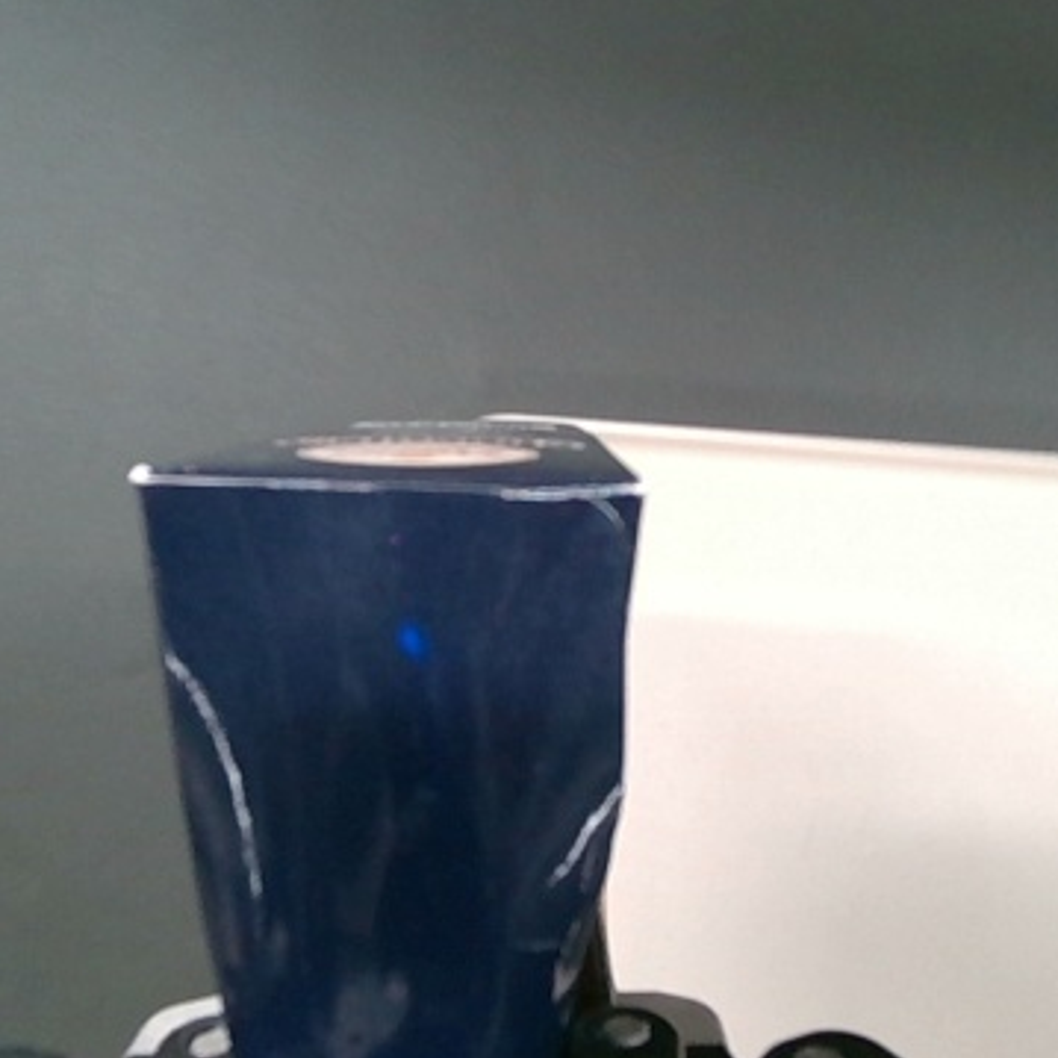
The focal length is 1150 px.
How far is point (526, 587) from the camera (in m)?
0.09
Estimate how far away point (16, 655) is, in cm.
37.1
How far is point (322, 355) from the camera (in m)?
0.37
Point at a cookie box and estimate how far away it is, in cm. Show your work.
Pixel: (399, 814)
Opposite edges: (195, 869), (617, 803)
Size in the image = sqrt((617 - 195)^2 + (869 - 803)^2) = 427 px
True size: about 3.5 cm
Distance from the camera = focal length * true size / size in the image = 1150 * 3.5 / 427 = 9.4 cm
